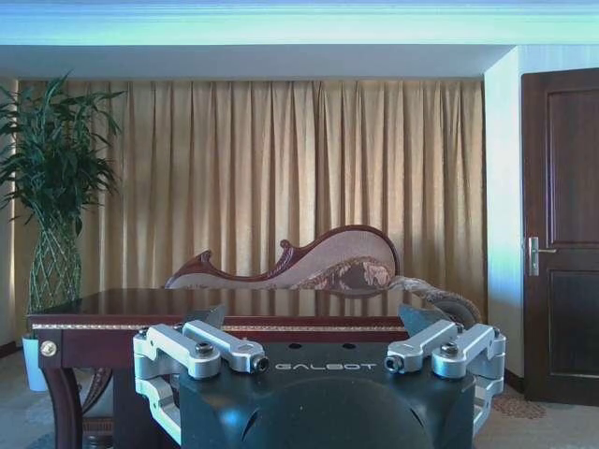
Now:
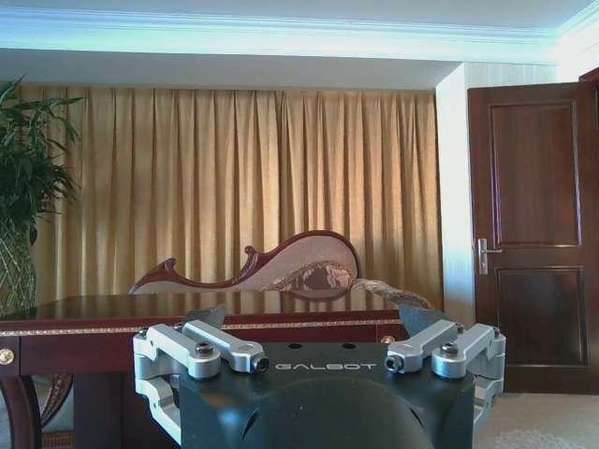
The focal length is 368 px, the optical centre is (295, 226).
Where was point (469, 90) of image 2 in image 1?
[523, 75]
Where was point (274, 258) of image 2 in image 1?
[310, 253]
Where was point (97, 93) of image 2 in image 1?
[138, 86]
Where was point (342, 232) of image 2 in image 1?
[380, 227]
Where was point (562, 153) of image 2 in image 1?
out of view
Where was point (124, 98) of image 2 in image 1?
[163, 91]
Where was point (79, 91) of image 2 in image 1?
[121, 85]
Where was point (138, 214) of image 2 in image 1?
[176, 206]
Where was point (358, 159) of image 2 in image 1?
[398, 151]
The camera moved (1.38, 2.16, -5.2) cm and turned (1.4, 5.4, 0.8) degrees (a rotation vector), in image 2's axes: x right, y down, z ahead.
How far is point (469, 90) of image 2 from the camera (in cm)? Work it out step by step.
In image 1: (523, 75)
Lens distortion: small
With the camera's turn undone = (523, 75) rotated by (-1.4, -5.4, -0.8) degrees = (474, 90)
Disparity in x = 474 − 469 = 5 px, too small to triangulate
Depth ≈ 247.5 cm
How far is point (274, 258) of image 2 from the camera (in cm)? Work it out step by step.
In image 1: (310, 253)
Lens distortion: small
With the camera's turn undone = (310, 253) rotated by (-1.4, -5.4, -0.8) degrees = (276, 262)
Disparity in y = 262 − 258 = 4 px, too small to triangulate
Depth ≈ 268.8 cm
